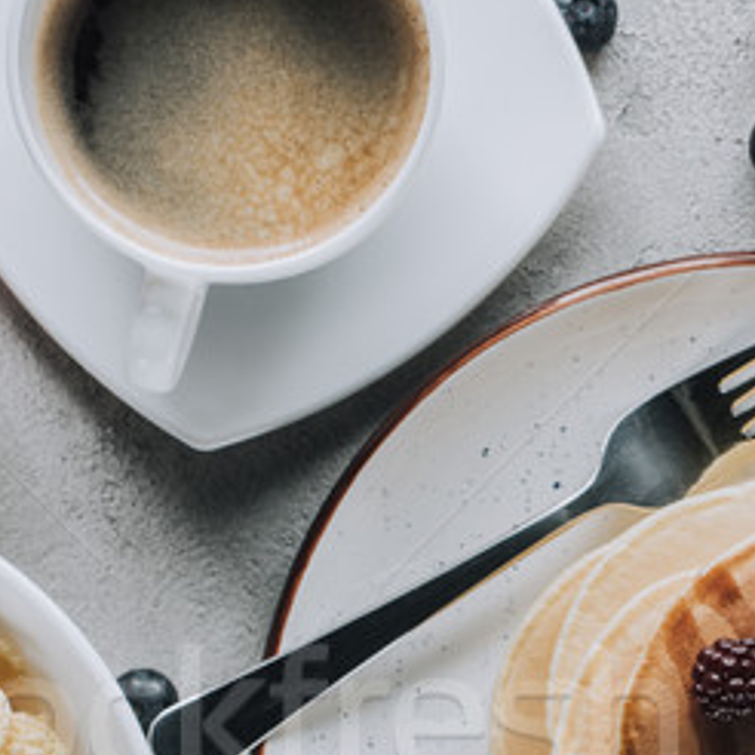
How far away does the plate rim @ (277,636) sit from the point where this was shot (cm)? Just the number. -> 64.4
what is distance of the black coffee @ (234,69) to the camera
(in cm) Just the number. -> 65.0
